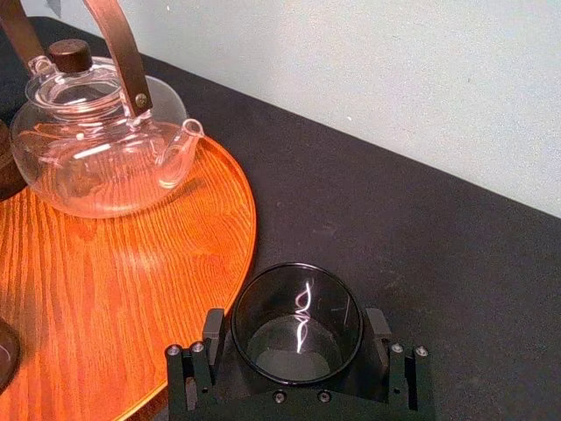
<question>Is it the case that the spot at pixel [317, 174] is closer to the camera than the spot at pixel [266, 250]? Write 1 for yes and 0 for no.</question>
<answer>0</answer>
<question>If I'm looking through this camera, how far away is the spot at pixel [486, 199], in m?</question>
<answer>Roughly 0.320m.</answer>
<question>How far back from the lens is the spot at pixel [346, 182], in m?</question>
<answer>Around 0.336m.</answer>
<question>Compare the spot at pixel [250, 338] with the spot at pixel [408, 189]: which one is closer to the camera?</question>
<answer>The closer one is the spot at pixel [250, 338].</answer>
